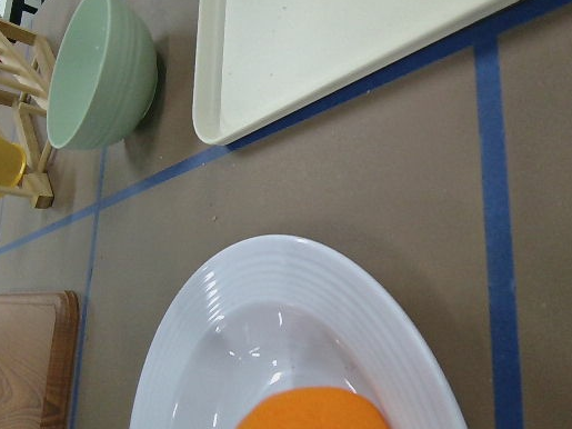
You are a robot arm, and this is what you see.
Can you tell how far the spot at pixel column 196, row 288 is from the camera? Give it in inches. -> 10.5 inches
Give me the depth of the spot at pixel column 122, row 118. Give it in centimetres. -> 40.8 centimetres
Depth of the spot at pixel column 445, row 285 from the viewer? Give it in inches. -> 7.6 inches
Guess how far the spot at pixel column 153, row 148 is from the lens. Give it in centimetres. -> 42.1 centimetres
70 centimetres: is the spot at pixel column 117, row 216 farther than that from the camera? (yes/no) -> No
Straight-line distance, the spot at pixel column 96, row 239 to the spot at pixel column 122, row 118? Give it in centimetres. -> 13.3 centimetres
